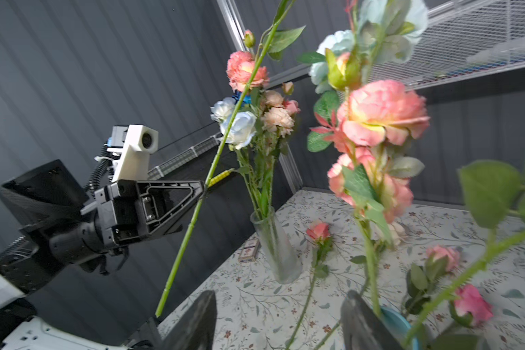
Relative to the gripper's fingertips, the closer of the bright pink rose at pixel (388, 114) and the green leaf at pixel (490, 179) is the green leaf.
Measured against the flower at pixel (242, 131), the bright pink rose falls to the right in the image.
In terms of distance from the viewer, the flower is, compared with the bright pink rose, farther.
